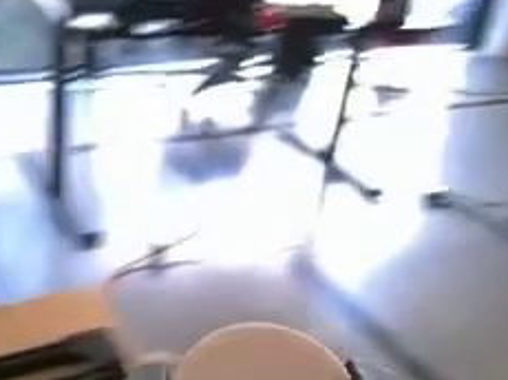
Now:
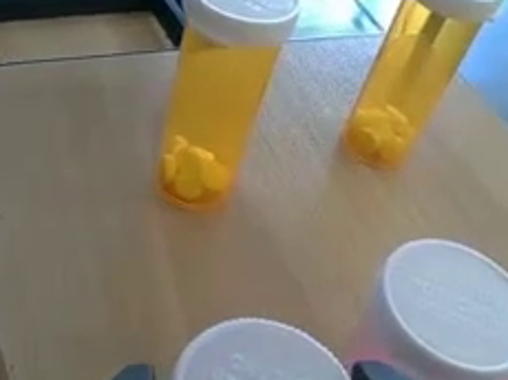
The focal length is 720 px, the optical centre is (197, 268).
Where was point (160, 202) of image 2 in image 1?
out of view
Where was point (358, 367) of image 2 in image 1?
on the gripper
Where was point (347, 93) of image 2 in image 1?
out of view
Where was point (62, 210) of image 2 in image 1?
out of view
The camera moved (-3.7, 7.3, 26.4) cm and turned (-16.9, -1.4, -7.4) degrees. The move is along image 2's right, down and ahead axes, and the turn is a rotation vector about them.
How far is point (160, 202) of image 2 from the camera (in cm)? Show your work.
Match in image 1: out of view, so can't triangulate
Depth by eye ≈ 20.1 cm
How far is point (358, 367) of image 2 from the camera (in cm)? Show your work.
Match in image 1: it moves with the camera, so can't triangulate
Depth by eye ≈ 10.4 cm
